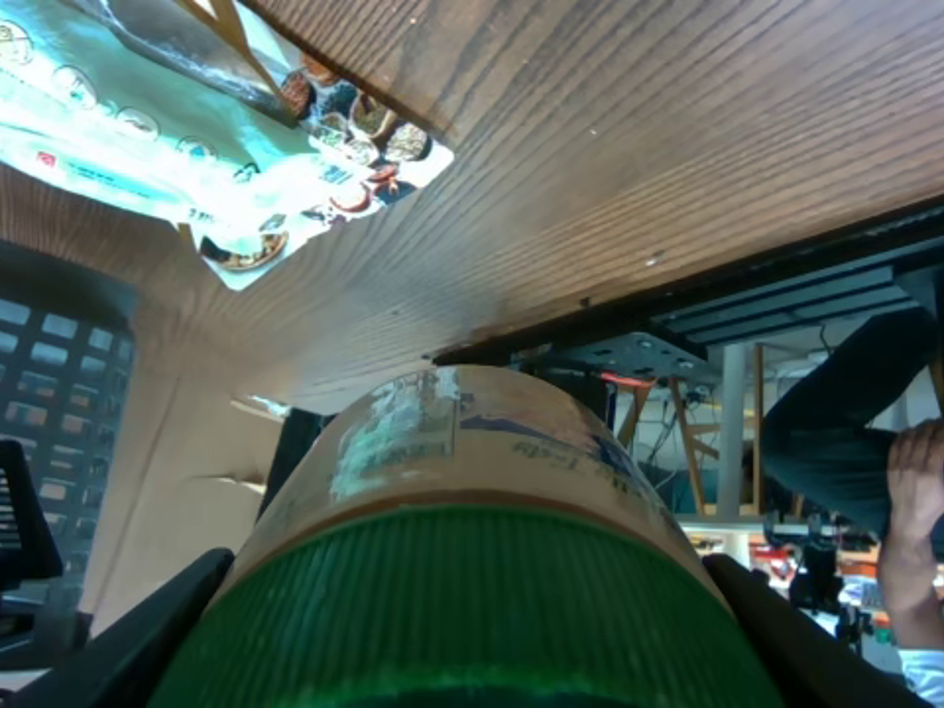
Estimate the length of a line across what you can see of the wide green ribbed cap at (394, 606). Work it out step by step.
True span ≈ 5.6 cm
Edges: (213, 606), (720, 606)
Span in pixels = 720 - 213 = 507 px
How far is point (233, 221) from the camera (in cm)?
25.9
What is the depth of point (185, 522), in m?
0.88
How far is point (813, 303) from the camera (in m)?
0.33
